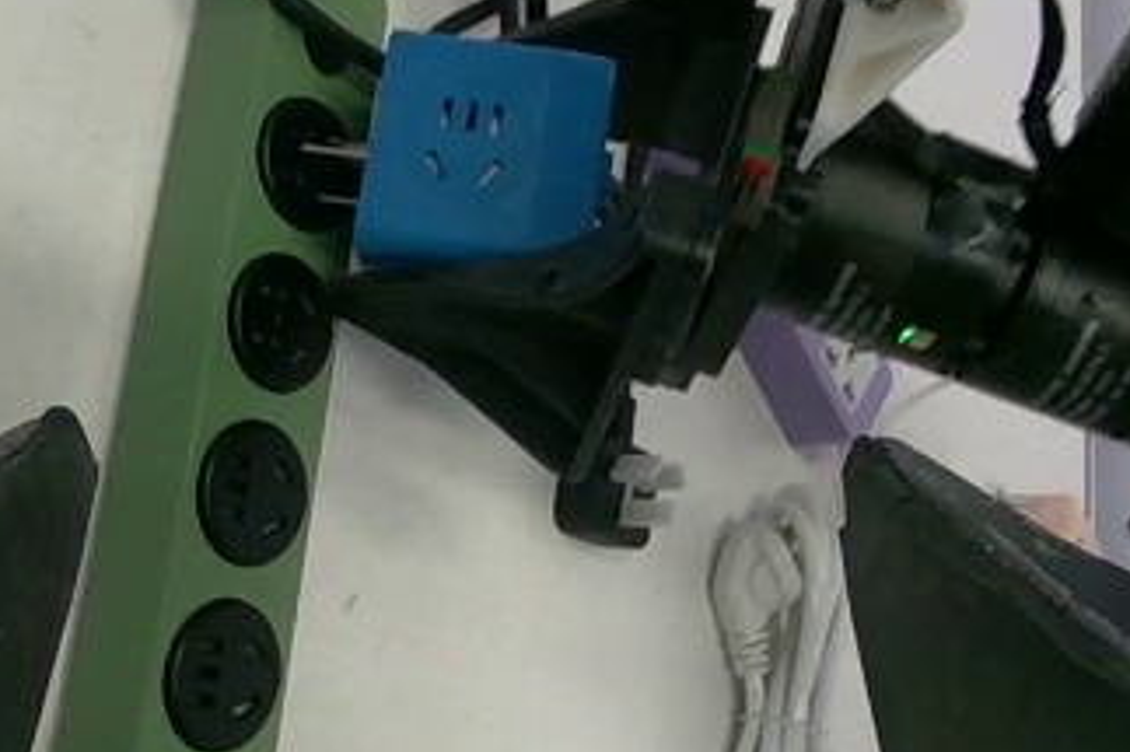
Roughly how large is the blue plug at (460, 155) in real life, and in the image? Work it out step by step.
Actual size ≈ 5.9 cm
Endpoints: (371, 146), (608, 172)
Size in the image = √((608 − 371)² + (172 − 146)²) = 238 px
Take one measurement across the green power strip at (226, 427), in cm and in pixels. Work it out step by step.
Actual size ≈ 5.3 cm
Endpoints: (120, 409), (320, 444)
Size in the image = √((320 − 120)² + (444 − 409)²) = 203 px
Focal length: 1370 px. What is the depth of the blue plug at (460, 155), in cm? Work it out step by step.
Distance from the camera = focal length × actual size ÷ size in the image = 1370 × 5.9 ÷ 238 = 34.0 cm
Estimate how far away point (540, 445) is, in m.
0.350
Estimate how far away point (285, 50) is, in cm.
37.2
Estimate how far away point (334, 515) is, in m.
0.403
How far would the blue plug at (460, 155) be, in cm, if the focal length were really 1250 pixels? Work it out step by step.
Distance from the camera = focal length × actual size ÷ size in the image = 1250 × 5.9 ÷ 238 = 31.0 cm
